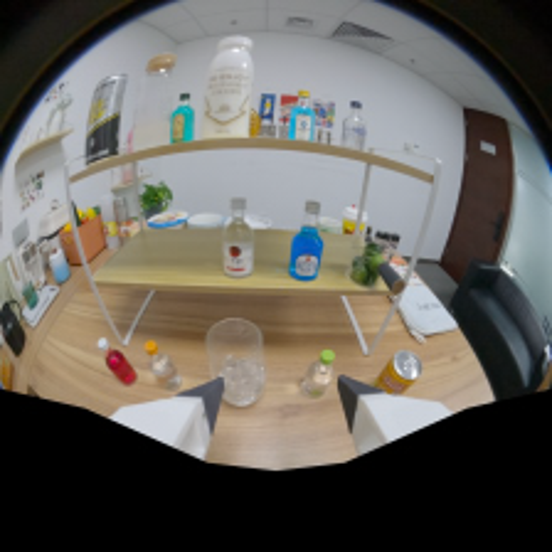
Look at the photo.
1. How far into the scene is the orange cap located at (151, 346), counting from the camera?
0.239m
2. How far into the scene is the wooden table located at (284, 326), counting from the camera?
0.423m
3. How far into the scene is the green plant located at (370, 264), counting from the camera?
0.257m
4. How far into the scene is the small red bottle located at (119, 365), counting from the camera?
0.241m
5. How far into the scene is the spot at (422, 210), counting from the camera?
2.046m
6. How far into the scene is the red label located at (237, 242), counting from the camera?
0.245m
